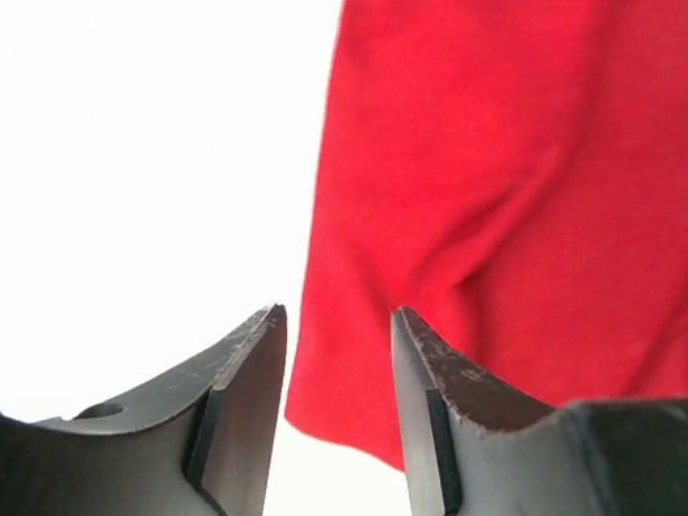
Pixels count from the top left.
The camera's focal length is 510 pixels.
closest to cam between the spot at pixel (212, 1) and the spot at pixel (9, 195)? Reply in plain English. That would be the spot at pixel (212, 1).
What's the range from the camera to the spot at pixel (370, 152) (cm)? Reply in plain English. Maybe 25.4 cm.
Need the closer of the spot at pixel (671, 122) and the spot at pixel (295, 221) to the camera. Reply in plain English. The spot at pixel (671, 122) is closest.
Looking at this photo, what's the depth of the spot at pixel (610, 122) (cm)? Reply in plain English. That's 20.0 cm.
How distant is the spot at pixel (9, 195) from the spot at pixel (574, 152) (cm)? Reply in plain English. Around 45.0 cm, point to point.
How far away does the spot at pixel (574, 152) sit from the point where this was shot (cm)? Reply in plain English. 20.9 cm from the camera.
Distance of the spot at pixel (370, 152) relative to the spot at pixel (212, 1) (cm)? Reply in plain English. It's about 12.9 cm.
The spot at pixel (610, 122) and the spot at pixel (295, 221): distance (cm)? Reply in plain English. Looks like 16.6 cm.
